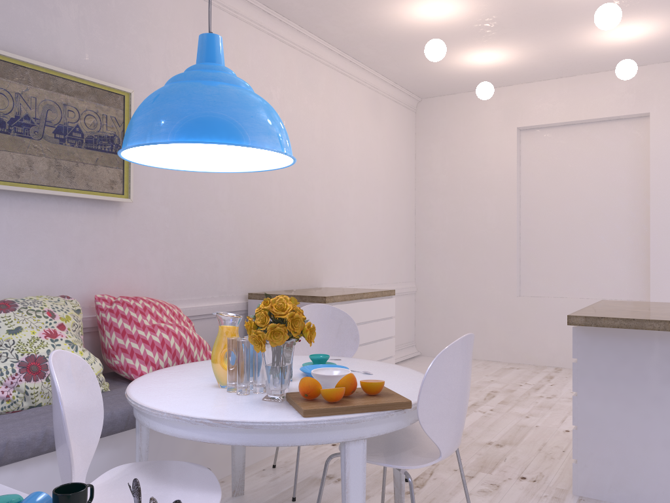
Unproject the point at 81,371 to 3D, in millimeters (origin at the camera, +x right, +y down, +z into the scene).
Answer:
(-733, 347, 1678)

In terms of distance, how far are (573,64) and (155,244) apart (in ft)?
14.0

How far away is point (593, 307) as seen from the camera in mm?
3013

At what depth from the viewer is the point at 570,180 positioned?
5.95 meters

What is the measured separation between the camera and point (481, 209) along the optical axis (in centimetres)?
629

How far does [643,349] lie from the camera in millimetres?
2550

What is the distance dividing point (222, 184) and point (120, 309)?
1.29m

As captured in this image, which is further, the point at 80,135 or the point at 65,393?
the point at 80,135

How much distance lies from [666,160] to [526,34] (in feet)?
6.17

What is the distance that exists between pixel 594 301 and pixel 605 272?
324mm

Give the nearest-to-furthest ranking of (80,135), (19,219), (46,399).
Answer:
(46,399)
(19,219)
(80,135)

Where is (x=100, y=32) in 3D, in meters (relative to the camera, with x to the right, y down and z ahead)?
(-1.27, -1.19, 3.14)

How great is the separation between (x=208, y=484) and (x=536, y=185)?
17.3 feet

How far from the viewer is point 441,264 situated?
6.53 m

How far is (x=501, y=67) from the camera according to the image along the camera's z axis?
5586 millimetres

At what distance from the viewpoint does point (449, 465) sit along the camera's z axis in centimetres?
306

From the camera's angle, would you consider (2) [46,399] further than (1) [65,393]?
Yes

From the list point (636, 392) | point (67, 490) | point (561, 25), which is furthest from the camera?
point (561, 25)

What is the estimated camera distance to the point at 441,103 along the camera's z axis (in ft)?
21.5

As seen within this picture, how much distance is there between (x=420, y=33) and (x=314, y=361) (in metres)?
3.30

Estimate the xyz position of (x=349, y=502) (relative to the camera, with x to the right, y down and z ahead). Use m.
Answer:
(0.04, 0.74, 1.72)

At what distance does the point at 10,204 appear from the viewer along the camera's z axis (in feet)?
8.94

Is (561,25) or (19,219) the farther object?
(561,25)
